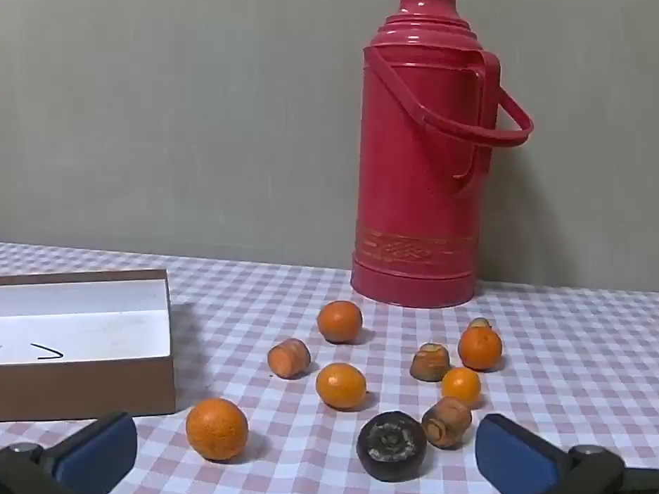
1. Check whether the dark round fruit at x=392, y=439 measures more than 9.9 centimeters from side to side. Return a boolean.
False
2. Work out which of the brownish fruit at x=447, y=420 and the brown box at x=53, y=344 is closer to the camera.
The brownish fruit
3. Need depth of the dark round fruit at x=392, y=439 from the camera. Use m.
0.301 meters
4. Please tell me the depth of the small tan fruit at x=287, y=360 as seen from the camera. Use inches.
16.3 inches
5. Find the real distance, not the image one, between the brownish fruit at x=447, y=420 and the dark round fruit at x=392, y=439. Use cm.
4.5 centimeters
